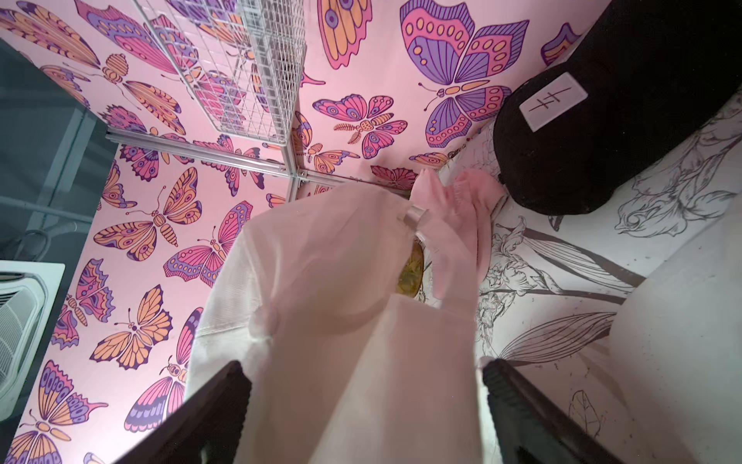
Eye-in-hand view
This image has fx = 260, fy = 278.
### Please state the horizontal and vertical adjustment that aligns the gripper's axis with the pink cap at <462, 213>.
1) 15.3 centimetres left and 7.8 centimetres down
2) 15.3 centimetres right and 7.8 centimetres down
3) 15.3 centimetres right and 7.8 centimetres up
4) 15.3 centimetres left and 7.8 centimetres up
2

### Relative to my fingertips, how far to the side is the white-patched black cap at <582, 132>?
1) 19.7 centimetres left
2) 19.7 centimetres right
2

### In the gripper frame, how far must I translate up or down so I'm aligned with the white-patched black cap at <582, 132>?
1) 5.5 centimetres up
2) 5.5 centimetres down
1

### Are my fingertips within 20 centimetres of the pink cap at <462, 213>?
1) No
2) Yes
1

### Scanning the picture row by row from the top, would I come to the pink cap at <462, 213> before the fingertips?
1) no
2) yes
2

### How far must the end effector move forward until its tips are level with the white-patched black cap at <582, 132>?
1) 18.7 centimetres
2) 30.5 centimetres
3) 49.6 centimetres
1

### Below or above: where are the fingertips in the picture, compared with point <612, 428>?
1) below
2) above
2

